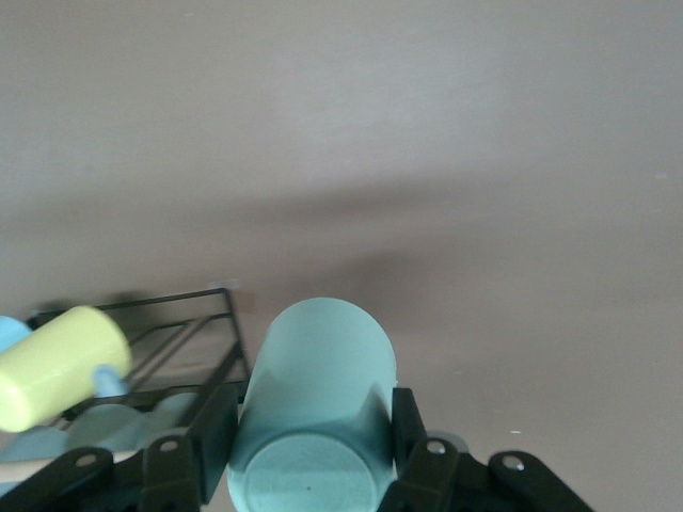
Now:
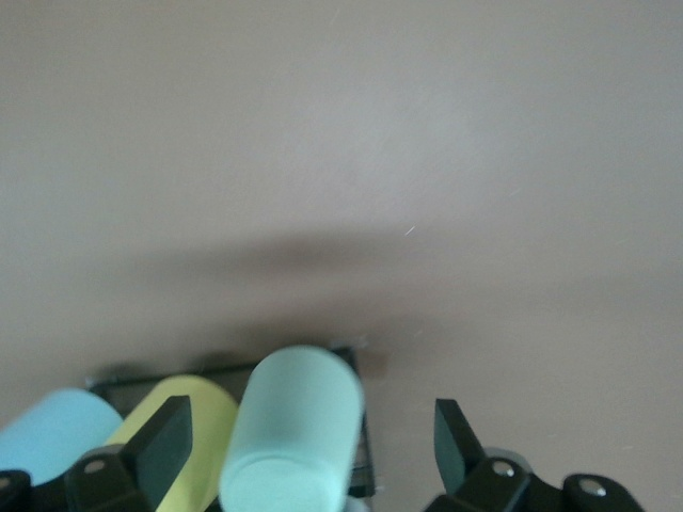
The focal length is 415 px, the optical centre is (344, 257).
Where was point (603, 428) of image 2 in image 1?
[435, 355]
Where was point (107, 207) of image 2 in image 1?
[32, 180]
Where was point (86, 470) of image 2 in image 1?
on the gripper
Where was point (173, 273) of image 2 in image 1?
[88, 231]
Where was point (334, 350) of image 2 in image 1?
[214, 290]
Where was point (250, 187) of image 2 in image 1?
[137, 162]
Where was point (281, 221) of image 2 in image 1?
[163, 189]
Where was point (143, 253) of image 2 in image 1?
[64, 215]
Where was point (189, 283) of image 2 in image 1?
[100, 238]
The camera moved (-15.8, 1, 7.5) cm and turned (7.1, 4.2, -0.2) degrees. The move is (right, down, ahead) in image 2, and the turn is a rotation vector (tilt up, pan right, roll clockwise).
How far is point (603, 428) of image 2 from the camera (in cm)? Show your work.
Same point in image 1: (435, 355)
Lens distortion: small
With the camera's turn undone = (435, 355) rotated by (-7.1, -4.2, 0.2) degrees = (406, 410)
Disparity in x = 406 - 603 = -197 px
Pixels from centre = 406 - 344 = 62 px
Depth = (focal length · move right - pixels from centre · move ahead) / disparity = (415 · (-15.8) - 62 · 7.5) / (-197) = (-6557 - 465) / (-197) = -7022 / (-197) = 35.6 cm
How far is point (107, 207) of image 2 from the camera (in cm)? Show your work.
Same point in image 1: (32, 180)
Lens distortion: small
With the camera's turn undone = (32, 180) rotated by (-7.1, -4.2, 0.2) degrees = (-13, 228)
Disparity in x = -13 - 107 = -120 px
Pixels from centre = -13 - 344 = -357 px
Depth = (focal length · move right - pixels from centre · move ahead) / disparity = (415 · (-15.8) - (-357) · 7.5) / (-120) = (-6557 - (-2677.5)) / (-120) = -3879.5 / (-120) = 32.3 cm
